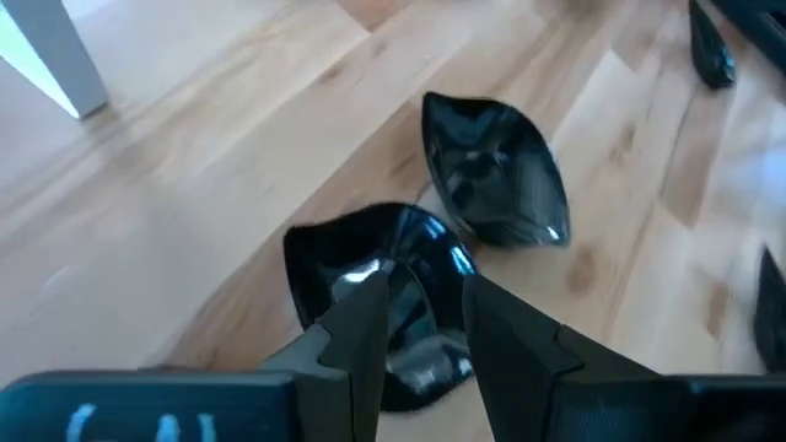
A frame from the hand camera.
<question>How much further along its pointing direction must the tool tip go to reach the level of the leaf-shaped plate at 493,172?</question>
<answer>Roughly 12.1 centimetres.</answer>
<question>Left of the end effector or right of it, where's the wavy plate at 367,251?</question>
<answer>Left.</answer>
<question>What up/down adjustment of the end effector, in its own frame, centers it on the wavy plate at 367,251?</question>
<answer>Down 2.0 centimetres.</answer>
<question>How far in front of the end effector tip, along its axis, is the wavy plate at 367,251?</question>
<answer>Roughly 7.5 centimetres.</answer>
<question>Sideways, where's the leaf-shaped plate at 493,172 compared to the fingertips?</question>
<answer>Right 4.4 centimetres.</answer>
